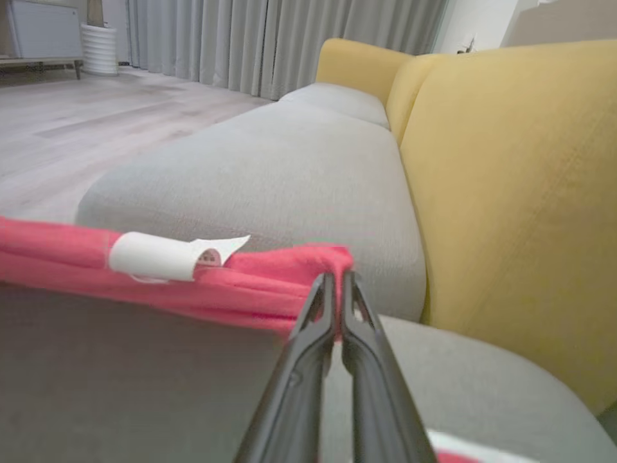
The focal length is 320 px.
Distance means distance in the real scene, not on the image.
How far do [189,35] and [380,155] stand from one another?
3284mm

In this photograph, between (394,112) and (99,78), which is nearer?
(394,112)

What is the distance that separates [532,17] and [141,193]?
1.45 m

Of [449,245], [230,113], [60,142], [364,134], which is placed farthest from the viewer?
[230,113]

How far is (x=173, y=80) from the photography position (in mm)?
3341

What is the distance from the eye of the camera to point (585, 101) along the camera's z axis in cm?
29.8

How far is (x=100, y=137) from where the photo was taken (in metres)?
1.62

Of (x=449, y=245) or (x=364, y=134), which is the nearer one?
(x=449, y=245)

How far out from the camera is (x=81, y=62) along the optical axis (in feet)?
8.81

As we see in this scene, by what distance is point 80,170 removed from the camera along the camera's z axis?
128.8 cm

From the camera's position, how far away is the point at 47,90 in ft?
7.16

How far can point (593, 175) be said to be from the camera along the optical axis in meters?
0.28

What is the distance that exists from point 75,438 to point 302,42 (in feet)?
11.79

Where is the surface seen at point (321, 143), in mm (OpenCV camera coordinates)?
(35, -222, 824)

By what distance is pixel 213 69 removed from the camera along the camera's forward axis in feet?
11.27

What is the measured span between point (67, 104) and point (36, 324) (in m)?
2.31

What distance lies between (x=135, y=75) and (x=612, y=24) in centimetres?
350.5

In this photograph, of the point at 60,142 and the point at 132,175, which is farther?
the point at 60,142

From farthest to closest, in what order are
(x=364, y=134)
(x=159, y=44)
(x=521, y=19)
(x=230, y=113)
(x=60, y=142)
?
(x=159, y=44) > (x=230, y=113) > (x=60, y=142) > (x=521, y=19) > (x=364, y=134)

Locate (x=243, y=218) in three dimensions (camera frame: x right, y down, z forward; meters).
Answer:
(-0.094, -0.018, 0.472)

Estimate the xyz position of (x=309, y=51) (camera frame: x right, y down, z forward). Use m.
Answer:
(0.016, -1.750, 3.220)

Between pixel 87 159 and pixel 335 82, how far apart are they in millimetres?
1897

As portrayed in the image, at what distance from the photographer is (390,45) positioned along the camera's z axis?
3072mm
